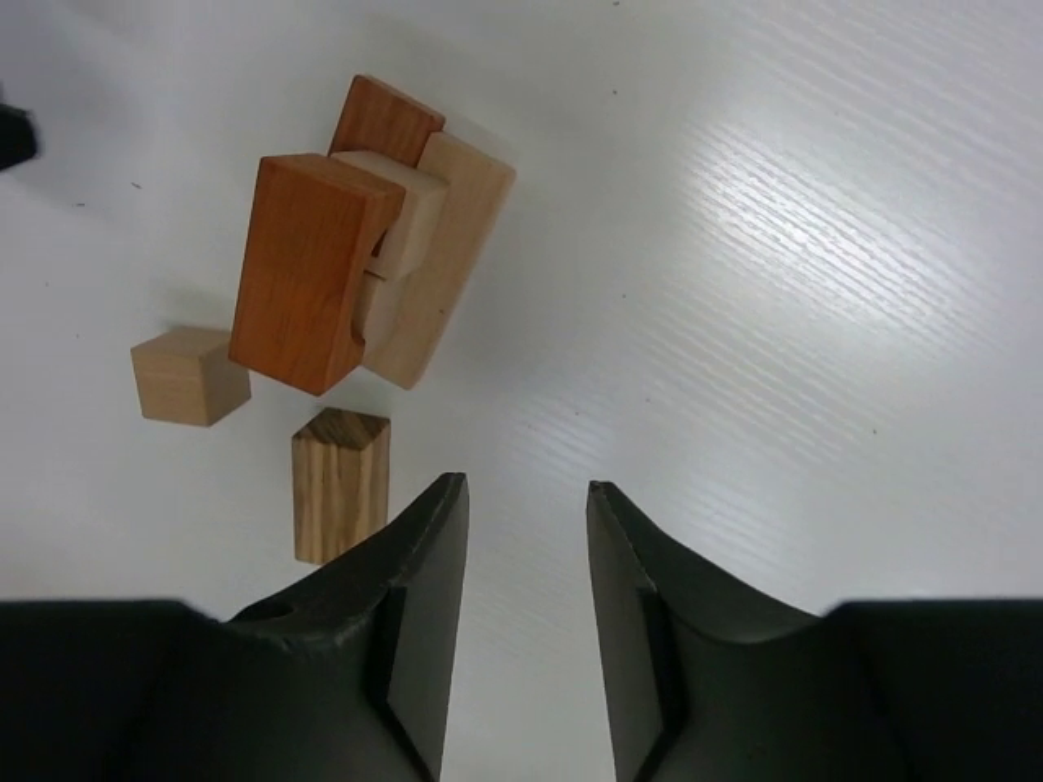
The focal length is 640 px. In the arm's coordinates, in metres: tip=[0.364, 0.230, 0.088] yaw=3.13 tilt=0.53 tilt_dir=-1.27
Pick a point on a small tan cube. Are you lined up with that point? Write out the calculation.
Small tan cube: pixel (191, 375)
Spot straight below the gripper: (570, 363)
Gap right in the picture ≈ -0.140 m
Gap up in the picture ≈ -0.003 m
Picture right, in the arm's axes = (cos(yaw), sin(yaw)) = (cos(3.13), sin(3.13)) = (-1.000, 0.012)
Picture up, in the arm's axes = (-sin(yaw), cos(yaw)) = (-0.012, -1.000)
Move = gap right * picture right + gap up * picture up = -0.140 * (-1.000, 0.012) + (-0.003) * (-0.012, -1.000) = (0.140, 0.001) m
Target = tip + move = (0.364, 0.230) + (0.140, 0.001) = (0.504, 0.231) m
Distance to move = sqrt(0.140^2 + 0.001^2) = 0.140 m
Lined up (within 0.02 m)? 0.140 >= 0.02, so no
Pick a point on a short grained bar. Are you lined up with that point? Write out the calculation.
Short grained bar: pixel (339, 479)
Spot straight below the gripper: (570, 363)
Gap right in the picture ≈ -0.086 m
Gap up in the picture ≈ -0.043 m
Picture right, in the arm's axes = (cos(yaw), sin(yaw)) = (cos(3.13), sin(3.13)) = (-1.000, 0.012)
Picture up, in the arm's axes = (-sin(yaw), cos(yaw)) = (-0.012, -1.000)
Move = gap right * picture right + gap up * picture up = -0.086 * (-1.000, 0.012) + (-0.043) * (-0.012, -1.000) = (0.087, 0.042) m
Target = tip + move = (0.364, 0.230) + (0.087, 0.042) = (0.451, 0.272) m
Distance to move = sqrt(0.087^2 + 0.042^2) = 0.097 m
Lined up (within 0.02 m)? 0.097 >= 0.02, so no
